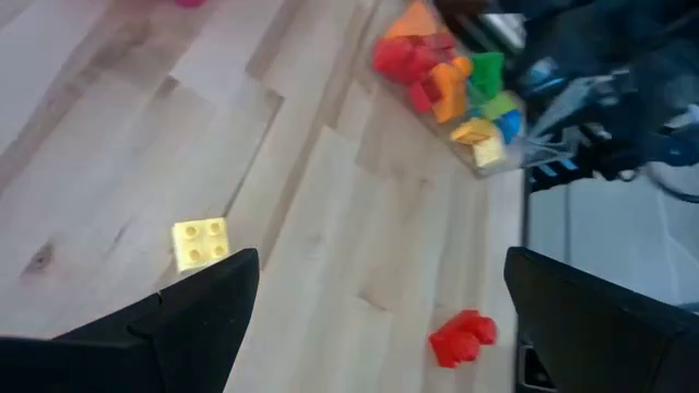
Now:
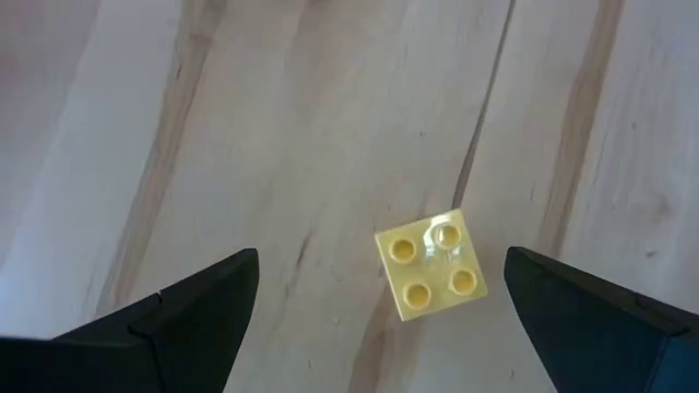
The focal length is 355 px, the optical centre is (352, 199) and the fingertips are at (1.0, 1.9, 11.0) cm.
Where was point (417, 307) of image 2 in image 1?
[193, 260]
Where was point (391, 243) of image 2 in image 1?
[184, 228]
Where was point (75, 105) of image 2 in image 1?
out of view
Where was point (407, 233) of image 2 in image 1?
[194, 224]
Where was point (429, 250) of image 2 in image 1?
[204, 234]
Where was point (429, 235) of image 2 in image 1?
[206, 226]
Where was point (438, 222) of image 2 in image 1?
[212, 221]
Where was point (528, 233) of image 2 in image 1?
[258, 236]
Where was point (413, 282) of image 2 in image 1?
[193, 248]
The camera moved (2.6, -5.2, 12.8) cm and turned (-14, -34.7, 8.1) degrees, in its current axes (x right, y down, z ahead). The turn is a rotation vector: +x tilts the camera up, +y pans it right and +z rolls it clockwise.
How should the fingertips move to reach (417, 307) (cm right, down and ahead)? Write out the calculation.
Match in image 1: (193, 260)
Lens distortion: small
Corrected for the turn = (193, 260) rotated by (14, 34.7, -8.1) degrees = (422, 174)
Shift in y = 174 - 307 = -133 px
Pixels from centre = 174 - 199 = -25 px
Depth = (focal length · move down - pixels from centre · move ahead) / shift = (355 · (-5.2) - (-25) · 12.8) / (-133) = (-1846 - (-320)) / (-133) = -1526 / (-133) = 11.5 cm
Right of the camera = (x - centre x) · depth / focal length = (417 - 352) · 11.5 / 355 = 2.1 cm
Down from the camera = (y - centre y) · depth / focal length = (307 - 199) · 11.5 / 355 = 3.5 cm
Offset = (right, down, depth) - fingertips = (2.1, 3.5, 11.5) - (1.0, 1.9, 11.0) = (1.1, 1.6, 0.5) cm
Between the fingers? maybe
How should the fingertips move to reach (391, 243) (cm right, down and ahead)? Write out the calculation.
Match in image 1: (184, 228)
Lens distortion: small
Corrected for the turn = (184, 228) rotated by (14, 34.7, -8.1) degrees = (410, 146)
Shift in y = 146 - 243 = -97 px
Pixels from centre = 146 - 199 = -53 px
Depth = (focal length · move down - pixels from centre · move ahead) / shift = (355 · (-5.2) - (-53) · 12.8) / (-97) = (-1846 - (-678.4)) / (-97) = -1167.6 / (-97) = 12.0 cm
Right of the camera = (x - centre x) · depth / focal length = (391 - 352) · 12.0 / 355 = 1.3 cm
Down from the camera = (y - centre y) · depth / focal length = (243 - 199) · 12.0 / 355 = 1.5 cm
Offset = (right, down, depth) - fingertips = (1.3, 1.5, 12.0) - (1.0, 1.9, 11.0) = (0.3, -0.4, 1.0) cm
Between the fingers? maybe
